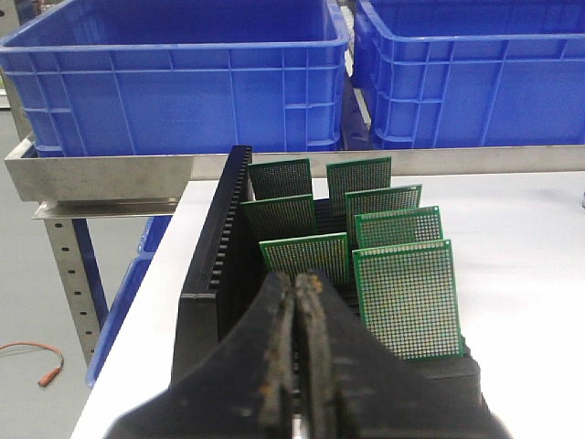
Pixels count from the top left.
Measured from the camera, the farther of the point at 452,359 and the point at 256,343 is the point at 452,359.
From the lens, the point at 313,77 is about 21.7 inches away.
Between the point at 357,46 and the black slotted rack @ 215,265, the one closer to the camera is the black slotted rack @ 215,265.
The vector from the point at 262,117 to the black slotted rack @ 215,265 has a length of 13.3 inches.
